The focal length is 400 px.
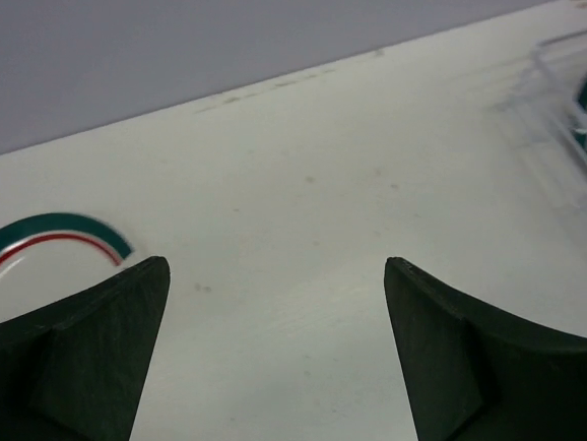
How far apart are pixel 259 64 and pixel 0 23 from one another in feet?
0.890

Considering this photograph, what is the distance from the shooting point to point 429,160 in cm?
51.6

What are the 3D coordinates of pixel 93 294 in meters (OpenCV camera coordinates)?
(-0.054, 0.020, 0.105)

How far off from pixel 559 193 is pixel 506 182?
72 millimetres

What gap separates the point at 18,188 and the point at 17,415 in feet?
1.528

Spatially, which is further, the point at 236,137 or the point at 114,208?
the point at 236,137

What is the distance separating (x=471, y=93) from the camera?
56.4 cm

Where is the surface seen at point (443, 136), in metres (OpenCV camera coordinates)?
(0.200, -0.112, 0.531)

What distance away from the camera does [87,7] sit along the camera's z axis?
35.5 centimetres

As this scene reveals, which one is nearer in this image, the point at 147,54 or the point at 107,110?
the point at 147,54

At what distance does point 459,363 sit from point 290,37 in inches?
19.05

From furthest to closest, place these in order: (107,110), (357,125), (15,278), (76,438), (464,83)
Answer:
(464,83), (357,125), (107,110), (15,278), (76,438)

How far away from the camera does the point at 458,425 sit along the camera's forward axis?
0.086 m

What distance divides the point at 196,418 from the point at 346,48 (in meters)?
0.495

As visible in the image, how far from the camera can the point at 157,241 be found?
440mm

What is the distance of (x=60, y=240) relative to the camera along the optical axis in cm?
41.7

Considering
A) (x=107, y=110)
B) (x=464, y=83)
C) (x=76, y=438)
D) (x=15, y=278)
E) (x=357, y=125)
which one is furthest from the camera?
(x=464, y=83)

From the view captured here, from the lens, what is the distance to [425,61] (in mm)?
578

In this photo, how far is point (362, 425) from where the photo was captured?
1.288 ft

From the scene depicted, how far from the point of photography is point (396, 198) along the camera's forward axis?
490 mm

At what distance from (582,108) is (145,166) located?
1.863 feet

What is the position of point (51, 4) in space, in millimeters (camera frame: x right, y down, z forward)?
(-210, -187, 339)
